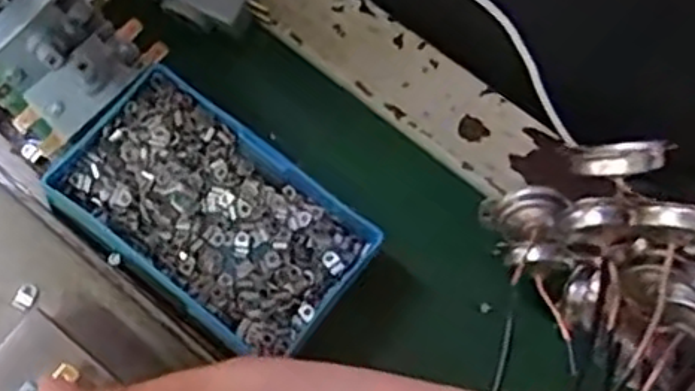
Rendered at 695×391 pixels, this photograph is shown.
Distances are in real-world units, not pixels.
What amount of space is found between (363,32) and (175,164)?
0.337 feet

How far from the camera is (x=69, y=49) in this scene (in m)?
0.323

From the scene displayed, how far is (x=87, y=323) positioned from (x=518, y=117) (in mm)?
195

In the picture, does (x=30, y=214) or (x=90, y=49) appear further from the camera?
(x=90, y=49)

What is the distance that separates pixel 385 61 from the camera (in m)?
0.362

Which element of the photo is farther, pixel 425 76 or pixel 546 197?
pixel 425 76

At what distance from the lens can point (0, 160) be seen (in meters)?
0.327

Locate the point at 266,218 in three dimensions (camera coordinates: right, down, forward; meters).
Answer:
(-0.033, 0.009, 0.330)

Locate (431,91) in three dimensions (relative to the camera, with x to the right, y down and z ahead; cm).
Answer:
(3.4, -4.4, 36.1)

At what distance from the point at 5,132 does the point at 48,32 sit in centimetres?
6.2

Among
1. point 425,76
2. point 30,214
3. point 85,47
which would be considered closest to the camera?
point 30,214

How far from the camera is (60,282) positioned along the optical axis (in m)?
0.288

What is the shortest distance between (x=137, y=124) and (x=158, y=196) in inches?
1.17

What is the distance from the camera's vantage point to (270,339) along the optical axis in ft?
1.013

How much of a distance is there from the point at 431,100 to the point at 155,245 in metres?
0.131

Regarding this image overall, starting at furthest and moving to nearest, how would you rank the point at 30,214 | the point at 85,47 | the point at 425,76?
the point at 425,76, the point at 85,47, the point at 30,214

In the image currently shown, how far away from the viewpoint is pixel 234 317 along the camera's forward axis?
31.3cm

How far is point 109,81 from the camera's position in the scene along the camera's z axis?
0.319 meters

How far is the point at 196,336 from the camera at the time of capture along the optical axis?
0.972ft

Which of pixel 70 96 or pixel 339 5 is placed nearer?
pixel 70 96

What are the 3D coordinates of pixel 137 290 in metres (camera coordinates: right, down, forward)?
(-0.078, 0.035, 0.299)

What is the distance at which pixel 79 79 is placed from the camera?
31.7 centimetres

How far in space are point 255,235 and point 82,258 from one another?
0.070m
